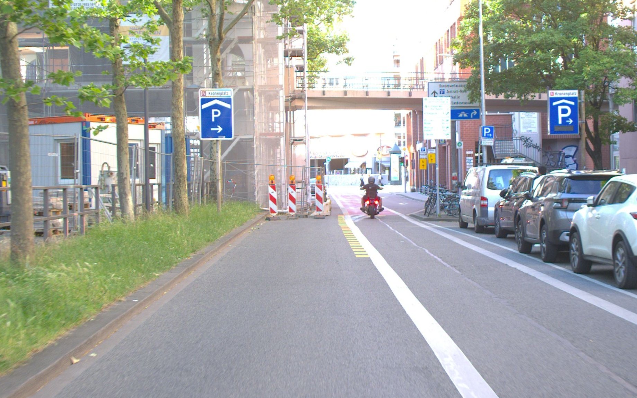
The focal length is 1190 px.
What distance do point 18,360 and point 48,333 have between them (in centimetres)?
130

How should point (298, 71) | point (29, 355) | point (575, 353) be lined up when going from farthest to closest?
point (298, 71) → point (575, 353) → point (29, 355)

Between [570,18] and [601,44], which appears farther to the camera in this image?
[601,44]

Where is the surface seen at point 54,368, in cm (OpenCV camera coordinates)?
(-202, 128, 906)

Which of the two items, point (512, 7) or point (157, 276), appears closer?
point (157, 276)

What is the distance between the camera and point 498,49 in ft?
140

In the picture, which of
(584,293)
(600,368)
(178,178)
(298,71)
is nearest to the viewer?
(600,368)

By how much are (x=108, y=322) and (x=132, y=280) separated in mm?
2630

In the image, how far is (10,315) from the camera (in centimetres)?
964

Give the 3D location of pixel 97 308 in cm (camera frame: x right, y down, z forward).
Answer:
(-227, 112, 1220)

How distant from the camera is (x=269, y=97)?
48592mm

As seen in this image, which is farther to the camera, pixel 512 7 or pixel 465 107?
pixel 465 107

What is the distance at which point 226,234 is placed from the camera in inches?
1049

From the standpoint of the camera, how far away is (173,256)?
18.2 meters

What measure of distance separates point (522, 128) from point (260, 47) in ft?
79.6

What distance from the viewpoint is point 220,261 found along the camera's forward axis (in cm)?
2160

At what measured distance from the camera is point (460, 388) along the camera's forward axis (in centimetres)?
872

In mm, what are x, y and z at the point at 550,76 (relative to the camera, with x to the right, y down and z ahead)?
(9111, -4769, 46573)

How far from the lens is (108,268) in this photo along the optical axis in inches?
596

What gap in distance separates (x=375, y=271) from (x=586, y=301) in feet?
17.2

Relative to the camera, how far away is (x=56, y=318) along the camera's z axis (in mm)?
10857

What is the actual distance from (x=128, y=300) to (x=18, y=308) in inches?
117

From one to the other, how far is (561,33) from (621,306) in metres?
28.8
